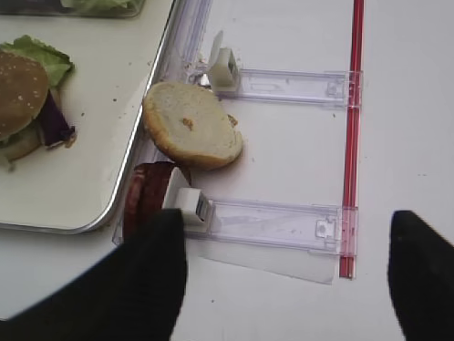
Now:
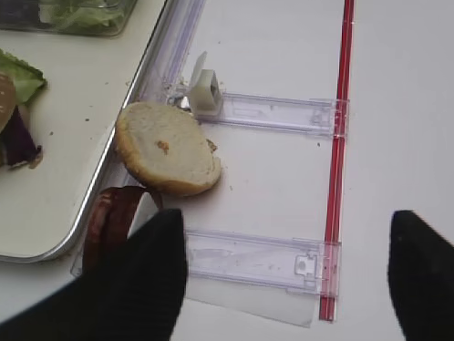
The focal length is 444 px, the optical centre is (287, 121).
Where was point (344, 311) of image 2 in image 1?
[362, 269]
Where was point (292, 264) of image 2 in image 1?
[312, 228]
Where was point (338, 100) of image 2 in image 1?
[352, 72]
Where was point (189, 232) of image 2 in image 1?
[216, 202]
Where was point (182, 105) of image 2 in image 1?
[202, 82]
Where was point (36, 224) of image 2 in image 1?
[76, 199]
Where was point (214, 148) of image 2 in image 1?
[235, 122]
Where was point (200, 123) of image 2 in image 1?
[220, 99]
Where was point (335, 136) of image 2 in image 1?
[350, 107]
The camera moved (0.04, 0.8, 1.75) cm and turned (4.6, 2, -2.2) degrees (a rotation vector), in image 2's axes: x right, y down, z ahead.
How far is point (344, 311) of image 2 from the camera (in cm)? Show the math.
In image 1: (362, 269)
Lens distortion: small
With the camera's turn undone = (362, 269) rotated by (-4.6, -2, 2.2) degrees = (342, 311)
Disparity in x = 342 − 344 = -2 px, too small to triangulate
Depth ≈ 31.0 cm
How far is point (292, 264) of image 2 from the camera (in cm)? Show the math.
In image 1: (312, 228)
Lens distortion: small
With the camera's turn undone = (312, 228) rotated by (-4.6, -2, 2.2) degrees = (292, 267)
Disparity in y = 267 − 264 = 3 px, too small to triangulate
Depth ≈ 32.8 cm
